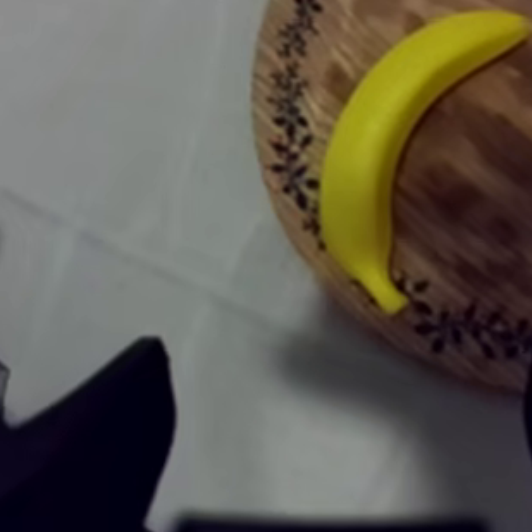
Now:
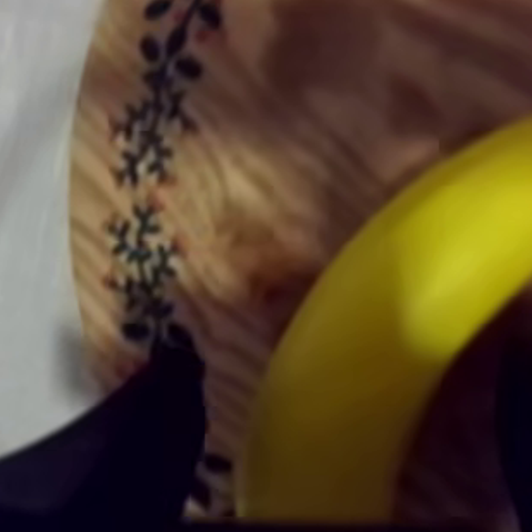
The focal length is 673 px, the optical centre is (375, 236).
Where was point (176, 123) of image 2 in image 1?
[309, 31]
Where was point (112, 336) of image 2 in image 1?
[267, 125]
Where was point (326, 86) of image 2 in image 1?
[377, 15]
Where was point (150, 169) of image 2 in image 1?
[296, 50]
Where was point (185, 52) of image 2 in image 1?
[315, 1]
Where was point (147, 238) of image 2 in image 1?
[291, 79]
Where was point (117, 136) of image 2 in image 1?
[281, 37]
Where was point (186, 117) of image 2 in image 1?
[314, 28]
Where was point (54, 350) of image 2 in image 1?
[229, 148]
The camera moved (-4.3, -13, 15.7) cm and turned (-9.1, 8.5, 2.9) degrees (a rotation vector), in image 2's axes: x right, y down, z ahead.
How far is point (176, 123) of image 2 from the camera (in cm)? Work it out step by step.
Same point in image 1: (309, 31)
Lens distortion: too large to triangulate
Estimated depth ≈ 15.3 cm
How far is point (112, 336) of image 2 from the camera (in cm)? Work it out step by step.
Same point in image 1: (267, 125)
Lens distortion: too large to triangulate
Estimated depth ≈ 15.7 cm
